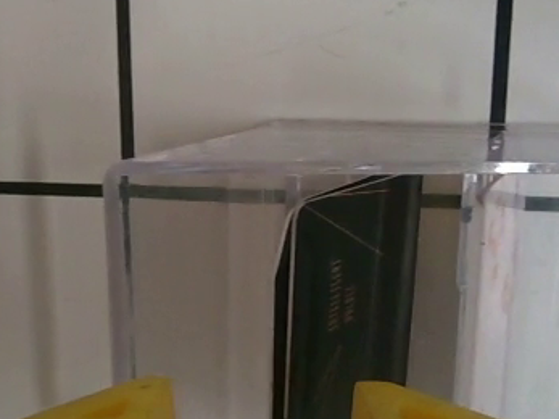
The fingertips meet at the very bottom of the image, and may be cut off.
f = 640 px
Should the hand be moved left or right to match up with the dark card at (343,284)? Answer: right
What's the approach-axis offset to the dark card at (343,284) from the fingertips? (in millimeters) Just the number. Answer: 37
